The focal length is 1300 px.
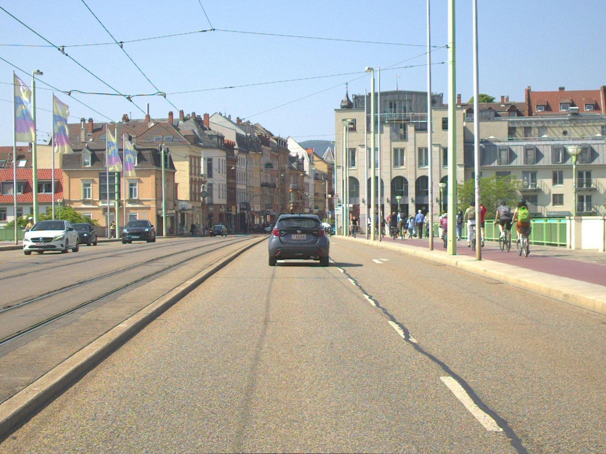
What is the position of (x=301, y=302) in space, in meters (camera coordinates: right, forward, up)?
(-0.03, 21.07, -1.22)

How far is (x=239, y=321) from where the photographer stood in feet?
57.1

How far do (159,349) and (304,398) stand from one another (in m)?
3.77

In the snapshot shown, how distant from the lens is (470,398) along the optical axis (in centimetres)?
1048

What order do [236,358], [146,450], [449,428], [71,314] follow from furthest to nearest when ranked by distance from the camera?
1. [71,314]
2. [236,358]
3. [449,428]
4. [146,450]

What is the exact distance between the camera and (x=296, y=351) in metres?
13.7

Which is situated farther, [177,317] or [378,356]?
[177,317]

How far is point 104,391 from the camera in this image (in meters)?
10.6

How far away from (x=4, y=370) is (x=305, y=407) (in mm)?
3074

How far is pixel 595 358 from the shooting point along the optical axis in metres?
13.4

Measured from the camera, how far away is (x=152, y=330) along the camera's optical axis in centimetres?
1584

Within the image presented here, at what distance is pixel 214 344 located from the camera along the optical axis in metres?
14.4

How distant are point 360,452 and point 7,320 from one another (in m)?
9.60

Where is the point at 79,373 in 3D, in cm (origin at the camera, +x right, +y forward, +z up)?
(-192, 1114, -125)

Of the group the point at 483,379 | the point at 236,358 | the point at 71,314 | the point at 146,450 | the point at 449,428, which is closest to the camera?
the point at 146,450

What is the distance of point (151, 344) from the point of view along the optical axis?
14236 millimetres

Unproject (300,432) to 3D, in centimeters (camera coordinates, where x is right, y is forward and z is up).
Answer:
(-2, 871, -137)

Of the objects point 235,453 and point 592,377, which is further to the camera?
point 592,377

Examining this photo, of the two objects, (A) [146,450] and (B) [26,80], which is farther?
(B) [26,80]

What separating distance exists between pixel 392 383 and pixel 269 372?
4.31 ft

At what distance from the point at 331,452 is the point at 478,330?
870cm

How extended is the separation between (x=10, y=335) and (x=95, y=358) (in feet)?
9.06

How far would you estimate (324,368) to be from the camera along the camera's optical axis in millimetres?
12341
